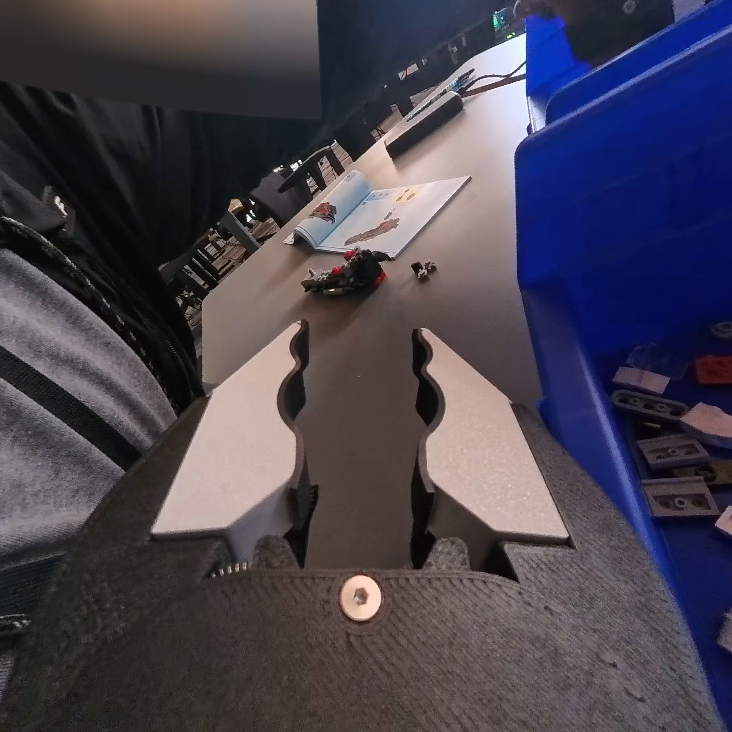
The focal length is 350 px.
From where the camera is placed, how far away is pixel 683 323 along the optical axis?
5.71 inches

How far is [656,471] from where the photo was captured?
0.410 ft

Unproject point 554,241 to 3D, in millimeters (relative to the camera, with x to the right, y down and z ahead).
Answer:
(72, -48, 133)

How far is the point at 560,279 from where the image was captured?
14.1 cm

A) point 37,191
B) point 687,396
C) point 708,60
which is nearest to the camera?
point 708,60

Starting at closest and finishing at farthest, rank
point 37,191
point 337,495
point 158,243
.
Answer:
point 337,495 < point 37,191 < point 158,243

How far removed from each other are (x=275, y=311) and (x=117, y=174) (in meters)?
0.203

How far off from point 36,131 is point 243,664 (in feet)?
1.152

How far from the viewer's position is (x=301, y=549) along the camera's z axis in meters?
0.192

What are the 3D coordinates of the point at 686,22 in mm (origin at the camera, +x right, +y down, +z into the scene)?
(140, -150, 150)

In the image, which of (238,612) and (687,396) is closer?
(238,612)

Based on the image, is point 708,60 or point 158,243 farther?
point 158,243

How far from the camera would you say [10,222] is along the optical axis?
0.616 ft

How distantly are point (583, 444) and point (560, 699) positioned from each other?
69mm

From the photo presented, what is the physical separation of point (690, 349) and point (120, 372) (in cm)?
29.9

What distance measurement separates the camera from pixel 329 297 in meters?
0.379

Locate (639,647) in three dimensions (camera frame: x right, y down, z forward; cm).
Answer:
(3.9, 4.0, 5.1)

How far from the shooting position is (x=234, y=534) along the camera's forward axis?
63 mm

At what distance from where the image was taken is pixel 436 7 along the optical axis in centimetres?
23.8

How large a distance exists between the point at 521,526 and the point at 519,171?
0.375ft

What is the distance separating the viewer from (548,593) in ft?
0.185

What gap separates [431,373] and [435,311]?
16.3 cm
